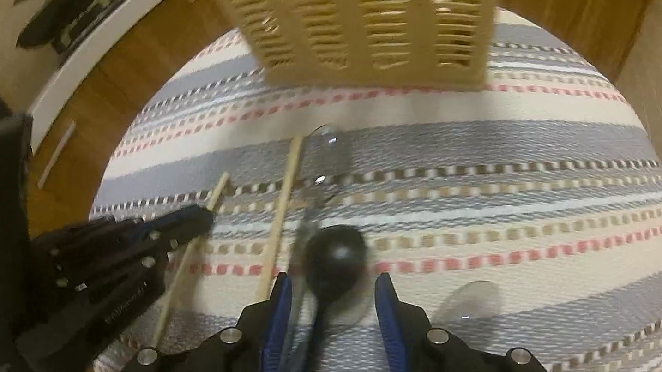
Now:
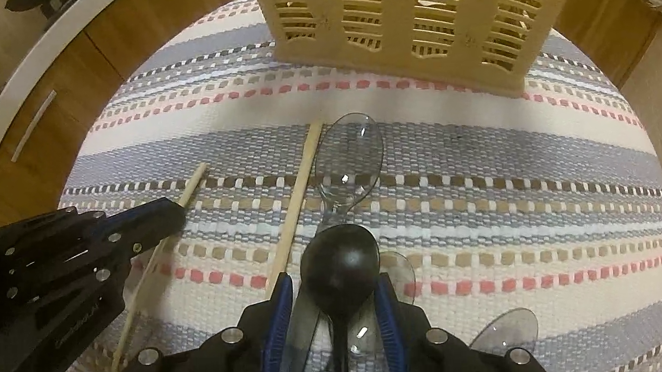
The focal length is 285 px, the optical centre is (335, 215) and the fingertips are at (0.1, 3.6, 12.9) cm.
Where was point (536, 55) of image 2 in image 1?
[492, 48]
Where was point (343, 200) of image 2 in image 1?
[319, 197]
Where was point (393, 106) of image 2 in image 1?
[364, 114]
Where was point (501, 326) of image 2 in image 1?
[462, 300]
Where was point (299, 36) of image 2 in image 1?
[281, 63]
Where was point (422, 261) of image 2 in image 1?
[389, 243]
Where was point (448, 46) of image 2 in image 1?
[406, 54]
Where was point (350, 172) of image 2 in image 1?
[327, 174]
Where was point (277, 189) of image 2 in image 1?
[269, 193]
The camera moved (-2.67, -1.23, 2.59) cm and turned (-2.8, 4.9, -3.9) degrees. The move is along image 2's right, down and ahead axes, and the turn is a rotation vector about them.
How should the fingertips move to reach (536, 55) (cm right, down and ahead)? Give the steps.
Match in image 1: (492, 48)
Lens distortion: too large to triangulate
Estimated depth ≈ 12.0 cm
Right of the camera ≈ 12.2 cm
Down from the camera ≈ -9.8 cm
Offset = (right, down, depth) - fingertips = (12.2, -9.8, 12.0) - (0.1, 3.6, 12.9) = (12.1, -13.4, -0.9) cm
Between the fingers? no
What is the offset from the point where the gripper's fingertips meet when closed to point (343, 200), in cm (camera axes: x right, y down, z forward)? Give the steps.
Match in image 1: (319, 197)
Lens distortion: small
Corrected for the turn = (319, 197) rotated by (2.8, -4.9, 3.9) degrees = (296, 181)
Disparity in x = 296 - 343 = -47 px
Pixels from centre = 296 - 335 = -39 px
Depth = (focal length × move right - pixels from centre × move ahead) / disparity = (285 × (-2.67) - (-39) × 2.59) / (-47) = (-760.95 - (-101.01)) / (-47) = -659.94 / (-47) = 14.0 cm
Right of the camera = (x - centre x) × depth / focal length = (343 - 335) × 14.0 / 285 = 0.4 cm
Down from the camera = (y - centre y) × depth / focal length = (200 - 215) × 14.0 / 285 = -0.7 cm
Offset = (right, down, depth) - fingertips = (0.4, -0.7, 14.0) - (0.1, 3.6, 12.9) = (0.3, -4.3, 1.1) cm
Between the fingers? no
